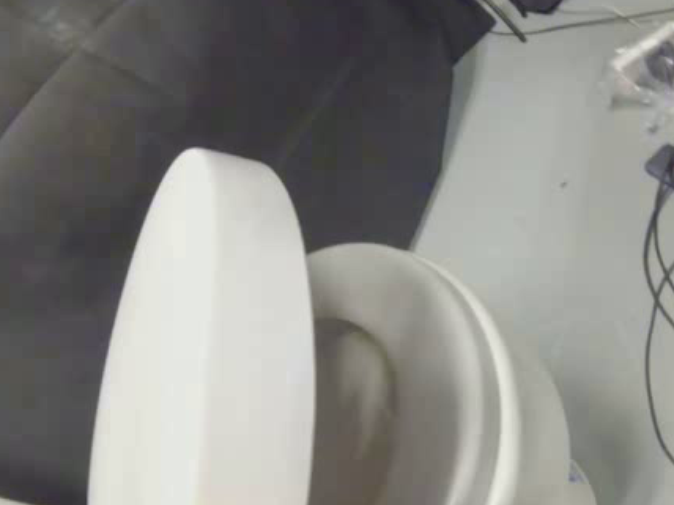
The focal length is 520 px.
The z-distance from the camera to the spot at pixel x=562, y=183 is 76.9 centimetres.
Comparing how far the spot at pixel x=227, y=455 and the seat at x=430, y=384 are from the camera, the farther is the seat at x=430, y=384.
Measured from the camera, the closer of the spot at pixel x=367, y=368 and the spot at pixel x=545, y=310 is the spot at pixel x=367, y=368.
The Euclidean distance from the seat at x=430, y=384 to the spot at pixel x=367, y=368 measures 5.1 centimetres.
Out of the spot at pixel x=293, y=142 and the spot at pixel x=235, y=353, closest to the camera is the spot at pixel x=235, y=353.
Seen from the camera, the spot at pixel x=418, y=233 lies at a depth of 94.9 centimetres.
